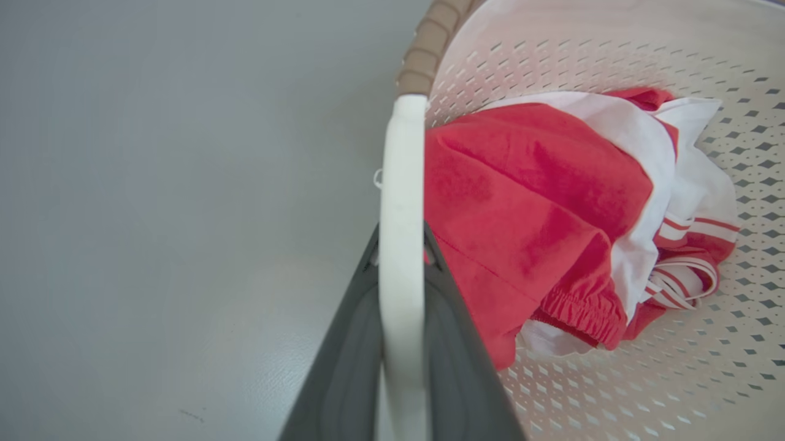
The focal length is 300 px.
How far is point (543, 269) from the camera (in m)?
0.138
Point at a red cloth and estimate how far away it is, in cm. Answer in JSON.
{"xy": [527, 219], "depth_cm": 14.5}
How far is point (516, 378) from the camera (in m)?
0.192
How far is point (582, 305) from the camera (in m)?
0.160
